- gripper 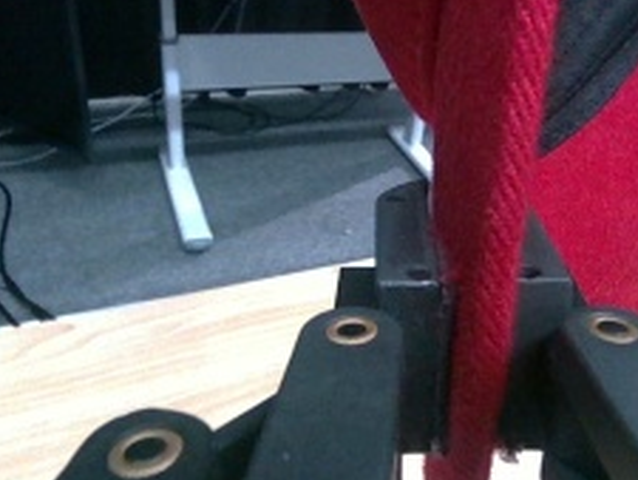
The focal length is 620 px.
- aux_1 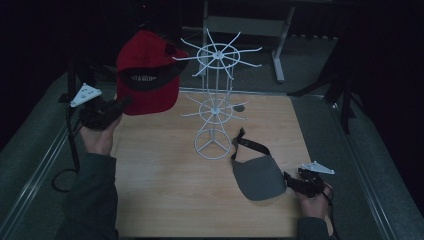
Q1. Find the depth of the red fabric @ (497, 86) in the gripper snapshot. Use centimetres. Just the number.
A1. 7.1

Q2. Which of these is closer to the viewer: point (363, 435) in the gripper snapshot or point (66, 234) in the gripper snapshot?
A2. point (363, 435) in the gripper snapshot

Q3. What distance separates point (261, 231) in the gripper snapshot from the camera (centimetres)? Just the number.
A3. 157.6

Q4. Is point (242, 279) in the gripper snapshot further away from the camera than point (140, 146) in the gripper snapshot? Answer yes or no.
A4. No

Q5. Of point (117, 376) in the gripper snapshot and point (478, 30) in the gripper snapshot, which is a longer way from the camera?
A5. point (117, 376) in the gripper snapshot

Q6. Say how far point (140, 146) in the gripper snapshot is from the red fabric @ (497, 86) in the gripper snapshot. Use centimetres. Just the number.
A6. 191.5

